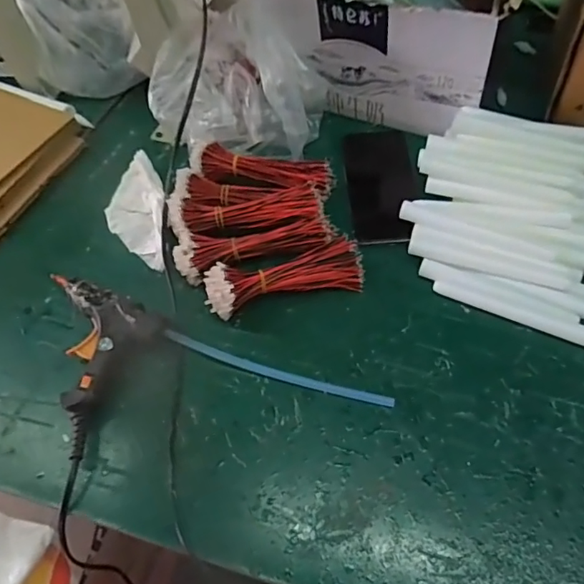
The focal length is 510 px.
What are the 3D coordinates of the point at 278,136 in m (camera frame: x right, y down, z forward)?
(-0.010, -0.158, 0.565)

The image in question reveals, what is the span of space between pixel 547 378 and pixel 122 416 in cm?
36.0

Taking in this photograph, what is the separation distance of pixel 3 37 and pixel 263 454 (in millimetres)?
532

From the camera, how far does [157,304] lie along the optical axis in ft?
1.596

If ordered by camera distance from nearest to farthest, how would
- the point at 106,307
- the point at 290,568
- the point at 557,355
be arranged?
the point at 290,568, the point at 557,355, the point at 106,307

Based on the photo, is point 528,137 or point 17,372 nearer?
point 17,372

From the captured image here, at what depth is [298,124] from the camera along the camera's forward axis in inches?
21.41

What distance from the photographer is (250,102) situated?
21.97 inches

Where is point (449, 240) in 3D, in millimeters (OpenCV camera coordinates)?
(154, -49, 487)

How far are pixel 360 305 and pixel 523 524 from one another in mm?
233

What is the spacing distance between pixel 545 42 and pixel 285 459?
0.643 meters

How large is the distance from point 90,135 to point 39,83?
83mm

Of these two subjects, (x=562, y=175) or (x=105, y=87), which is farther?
(x=105, y=87)

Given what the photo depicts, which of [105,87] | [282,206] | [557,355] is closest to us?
[557,355]

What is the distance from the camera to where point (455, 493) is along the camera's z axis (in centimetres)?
36.3

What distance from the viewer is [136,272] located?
0.523 m

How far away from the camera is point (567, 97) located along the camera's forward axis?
0.548 m

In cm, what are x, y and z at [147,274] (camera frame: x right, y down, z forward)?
(-13.6, -1.3, 52.1)

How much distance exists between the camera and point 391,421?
1.314 feet

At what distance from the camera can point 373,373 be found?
43.0cm

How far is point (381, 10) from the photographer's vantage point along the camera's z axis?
1.662 feet

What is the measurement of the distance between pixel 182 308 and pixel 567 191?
0.388 m

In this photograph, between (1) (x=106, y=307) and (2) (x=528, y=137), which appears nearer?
(1) (x=106, y=307)
